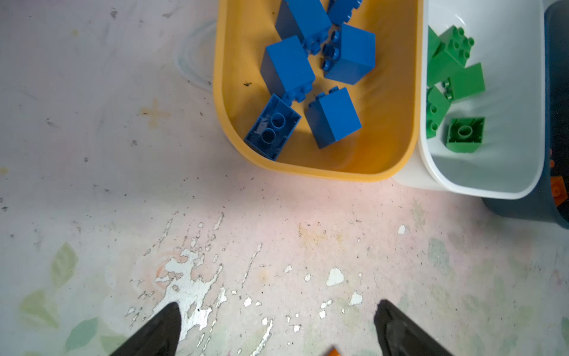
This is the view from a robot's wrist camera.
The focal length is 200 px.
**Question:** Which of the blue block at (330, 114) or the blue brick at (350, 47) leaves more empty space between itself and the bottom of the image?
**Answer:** The blue brick

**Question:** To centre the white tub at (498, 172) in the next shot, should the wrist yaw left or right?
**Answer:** Right

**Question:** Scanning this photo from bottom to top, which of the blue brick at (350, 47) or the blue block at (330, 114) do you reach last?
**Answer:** The blue brick

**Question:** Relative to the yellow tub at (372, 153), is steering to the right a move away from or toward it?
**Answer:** Toward

